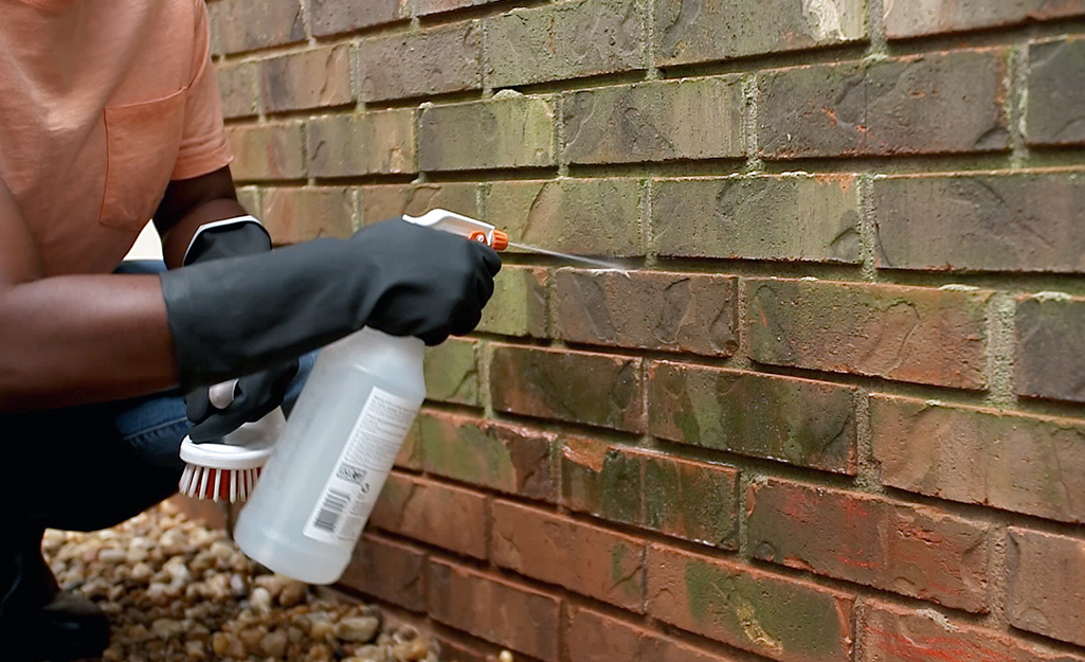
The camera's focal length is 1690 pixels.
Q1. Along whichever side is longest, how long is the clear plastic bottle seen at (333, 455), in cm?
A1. I'd put the clear plastic bottle seen at (333, 455) at 19.4 cm.

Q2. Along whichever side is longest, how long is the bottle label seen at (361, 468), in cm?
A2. I'd put the bottle label seen at (361, 468) at 12.0 cm.

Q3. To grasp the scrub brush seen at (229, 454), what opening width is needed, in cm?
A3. About 6.5 cm across.

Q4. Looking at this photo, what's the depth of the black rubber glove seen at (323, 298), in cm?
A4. Somewhere near 115.7 cm.

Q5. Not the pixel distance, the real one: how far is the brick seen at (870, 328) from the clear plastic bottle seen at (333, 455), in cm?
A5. Best guess: 40.3 cm.

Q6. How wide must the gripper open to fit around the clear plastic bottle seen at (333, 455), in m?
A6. Close to 0.083 m.

